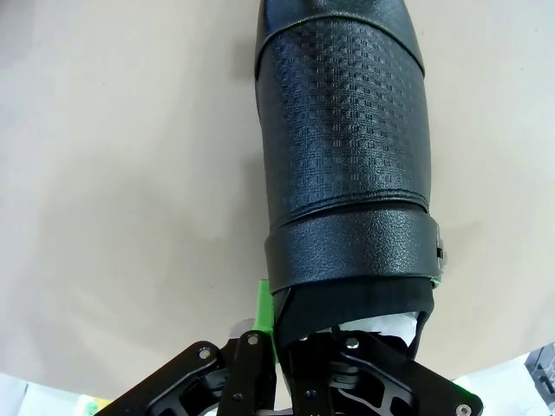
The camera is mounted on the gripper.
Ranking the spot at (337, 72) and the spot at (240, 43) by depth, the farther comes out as the spot at (240, 43).
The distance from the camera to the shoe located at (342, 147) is 10.3 centimeters.
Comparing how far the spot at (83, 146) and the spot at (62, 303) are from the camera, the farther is the spot at (62, 303).
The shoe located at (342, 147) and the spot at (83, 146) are 15.5 centimeters apart.
